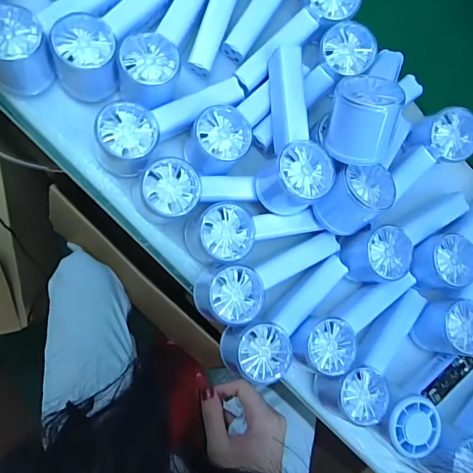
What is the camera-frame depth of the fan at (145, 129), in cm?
39.5
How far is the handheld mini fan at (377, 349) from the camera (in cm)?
41.8
